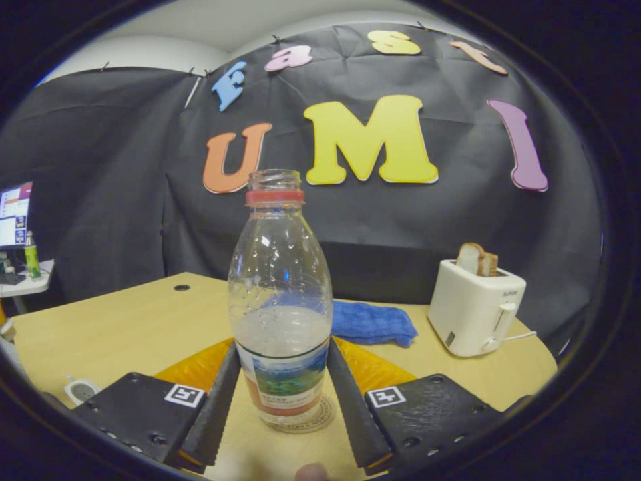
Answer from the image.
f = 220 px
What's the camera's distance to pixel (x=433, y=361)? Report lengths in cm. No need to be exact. It's 27 cm away.
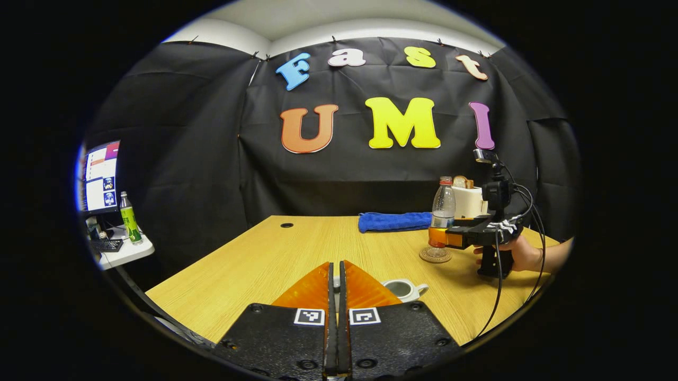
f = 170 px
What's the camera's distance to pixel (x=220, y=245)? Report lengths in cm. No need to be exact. It's 71 cm away.
